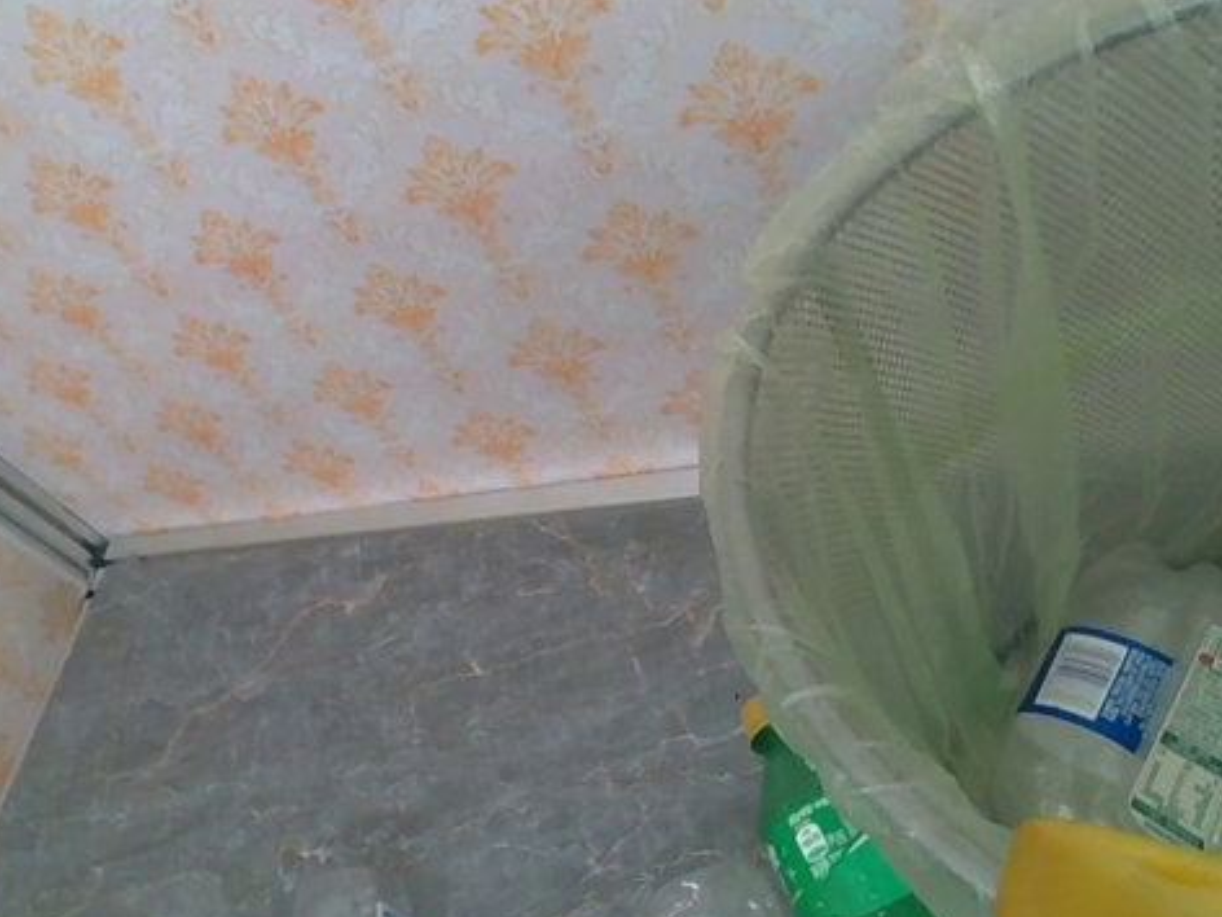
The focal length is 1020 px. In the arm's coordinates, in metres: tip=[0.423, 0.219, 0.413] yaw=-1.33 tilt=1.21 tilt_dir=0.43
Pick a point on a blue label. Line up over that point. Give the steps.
Blue label: pixel (1096, 682)
Going straight down, the gripper lands: below the picture
Gap right in the picture ≈ 0.093 m
Gap up in the picture ≈ 0.161 m
Picture right, in the arm's axes = (cos(yaw), sin(yaw)) = (cos(-1.33), sin(-1.33)) = (0.238, -0.971)
Picture up, in the arm's axes = (-sin(yaw), cos(yaw)) = (0.971, 0.238)
Move = gap right * picture right + gap up * picture up = 0.093 * (0.238, -0.971) + 0.161 * (0.971, 0.238) = (0.178, -0.052) m
Target = tip + move = (0.423, 0.219) + (0.178, -0.052) = (0.601, 0.167) m
Length of the move = sqrt(0.178^2 + (-0.052)^2) = 0.185 m
Lined up to begin with (within 0.02 m)? 0.185 >= 0.02, so no
